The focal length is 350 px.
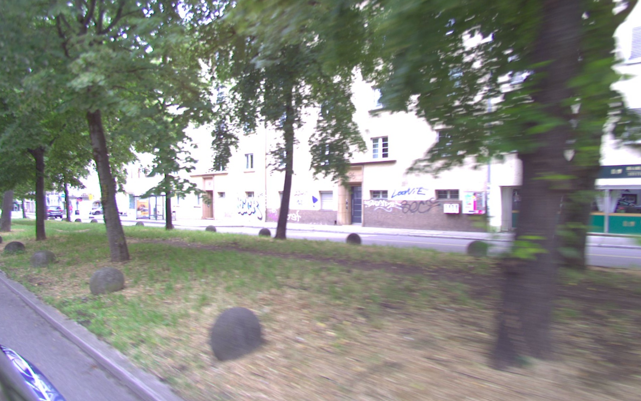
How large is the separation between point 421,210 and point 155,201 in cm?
2755

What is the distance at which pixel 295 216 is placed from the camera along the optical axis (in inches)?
983

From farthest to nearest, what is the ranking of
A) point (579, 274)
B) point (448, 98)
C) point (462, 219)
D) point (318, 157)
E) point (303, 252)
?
point (462, 219) > point (318, 157) > point (303, 252) > point (579, 274) > point (448, 98)

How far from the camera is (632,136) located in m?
2.39

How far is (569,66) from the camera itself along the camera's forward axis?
7.71 ft

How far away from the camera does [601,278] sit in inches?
215

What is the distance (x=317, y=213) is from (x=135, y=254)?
15.9 metres

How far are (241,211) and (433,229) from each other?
16.4 metres

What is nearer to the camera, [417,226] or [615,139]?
[615,139]

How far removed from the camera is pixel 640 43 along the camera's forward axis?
1.93 m

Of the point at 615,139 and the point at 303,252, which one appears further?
the point at 303,252

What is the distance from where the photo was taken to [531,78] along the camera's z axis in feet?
8.69

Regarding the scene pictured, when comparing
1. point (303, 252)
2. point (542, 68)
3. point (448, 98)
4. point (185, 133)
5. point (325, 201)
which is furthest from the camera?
point (325, 201)

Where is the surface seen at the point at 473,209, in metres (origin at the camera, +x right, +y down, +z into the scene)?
(7.26, 0.41, 16.78)

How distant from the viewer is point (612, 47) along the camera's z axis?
2032mm

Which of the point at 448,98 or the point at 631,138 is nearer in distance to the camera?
the point at 631,138

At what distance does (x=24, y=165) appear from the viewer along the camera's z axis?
12150mm

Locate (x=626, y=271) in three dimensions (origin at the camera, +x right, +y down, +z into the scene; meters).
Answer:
(4.86, 1.10, 5.68)

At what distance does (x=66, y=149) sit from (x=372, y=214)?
1520cm

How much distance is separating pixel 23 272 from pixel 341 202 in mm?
17084

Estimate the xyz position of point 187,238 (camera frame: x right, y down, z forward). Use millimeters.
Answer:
(-4744, 1308, 12500)

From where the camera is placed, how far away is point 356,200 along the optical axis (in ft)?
73.9

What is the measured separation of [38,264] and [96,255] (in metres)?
1.14
